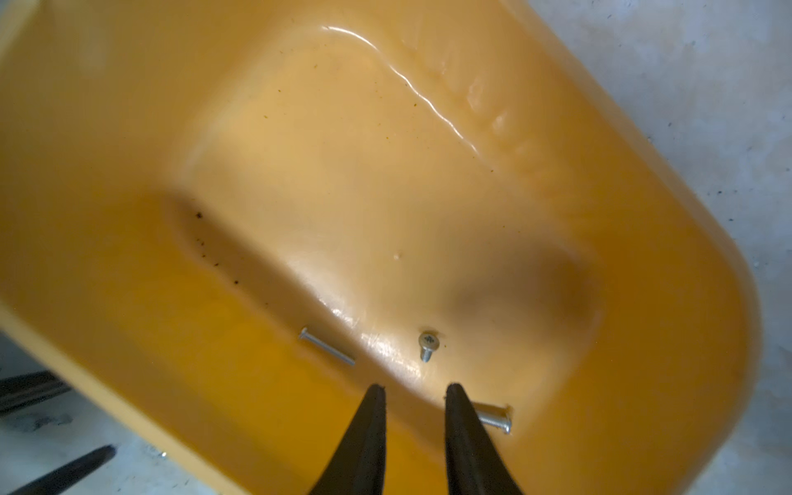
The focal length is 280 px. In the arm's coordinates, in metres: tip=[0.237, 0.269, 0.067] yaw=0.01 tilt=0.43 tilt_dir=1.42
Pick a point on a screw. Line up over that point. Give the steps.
Screw: at (427, 341)
Where the gripper would land: (394, 339)
Gap right in the picture ≈ 0.018 m
Gap up in the picture ≈ -0.001 m
Picture right, in the arm's axes = (cos(yaw), sin(yaw)) = (cos(0.01), sin(0.01)) = (1.000, 0.010)
Picture up, in the arm's axes = (-sin(yaw), cos(yaw)) = (-0.010, 1.000)
Move = gap right · picture right + gap up · picture up = 0.018 · (1.000, 0.010) + (-0.001) · (-0.010, 1.000) = (0.018, -0.001) m
Target = tip + move = (0.237, 0.269) + (0.018, -0.001) = (0.255, 0.268) m
Length of the move = √(0.018² + (-0.001)²) = 0.018 m
Lined up to begin with (within 0.02 m)? 0.018 < 0.02, so yes
